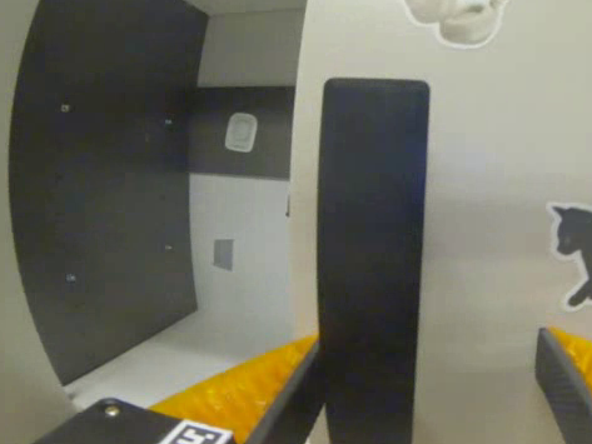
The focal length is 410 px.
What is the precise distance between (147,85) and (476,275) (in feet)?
1.372

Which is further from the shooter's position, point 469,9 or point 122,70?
point 122,70

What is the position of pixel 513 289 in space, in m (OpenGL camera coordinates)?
(0.077, -0.031, -0.130)

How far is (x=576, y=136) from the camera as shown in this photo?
11.2cm

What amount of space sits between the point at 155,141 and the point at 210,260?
19.4cm

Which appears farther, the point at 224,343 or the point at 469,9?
the point at 224,343

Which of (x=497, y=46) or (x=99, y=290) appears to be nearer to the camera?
(x=497, y=46)

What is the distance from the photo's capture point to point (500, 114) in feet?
0.393

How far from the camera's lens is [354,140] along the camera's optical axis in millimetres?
124

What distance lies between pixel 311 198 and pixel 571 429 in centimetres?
12.6

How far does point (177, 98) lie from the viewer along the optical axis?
47.5cm

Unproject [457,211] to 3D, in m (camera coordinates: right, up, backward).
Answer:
(0.056, 0.003, -0.131)

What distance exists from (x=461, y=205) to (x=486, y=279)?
0.108 feet

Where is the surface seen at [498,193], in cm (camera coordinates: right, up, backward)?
(7.0, 1.0, -12.5)

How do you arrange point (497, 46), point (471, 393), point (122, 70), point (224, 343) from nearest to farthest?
point (497, 46), point (471, 393), point (122, 70), point (224, 343)

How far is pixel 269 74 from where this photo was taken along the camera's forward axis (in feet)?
1.558

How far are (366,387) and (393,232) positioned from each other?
7.0 centimetres

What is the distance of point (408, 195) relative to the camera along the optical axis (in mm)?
122

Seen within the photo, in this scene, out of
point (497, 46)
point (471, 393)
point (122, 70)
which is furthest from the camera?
point (122, 70)

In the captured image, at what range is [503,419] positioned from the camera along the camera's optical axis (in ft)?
0.462

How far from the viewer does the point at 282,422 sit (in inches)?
4.06

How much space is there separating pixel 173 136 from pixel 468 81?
429mm

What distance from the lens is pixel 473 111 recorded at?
0.403 feet
